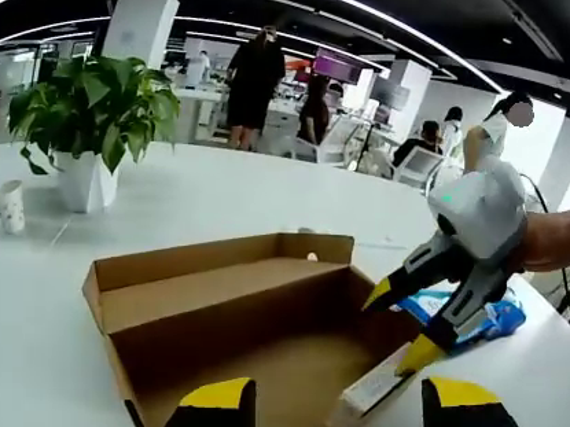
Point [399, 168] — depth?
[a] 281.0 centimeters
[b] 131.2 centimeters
a
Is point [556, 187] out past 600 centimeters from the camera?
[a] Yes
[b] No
b
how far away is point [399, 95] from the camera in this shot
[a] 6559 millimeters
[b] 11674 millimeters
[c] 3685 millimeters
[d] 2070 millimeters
c
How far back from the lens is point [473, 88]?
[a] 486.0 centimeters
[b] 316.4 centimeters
a
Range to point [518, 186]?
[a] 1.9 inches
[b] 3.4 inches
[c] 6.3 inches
c
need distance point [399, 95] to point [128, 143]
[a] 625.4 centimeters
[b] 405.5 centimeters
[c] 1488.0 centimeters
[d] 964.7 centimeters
b
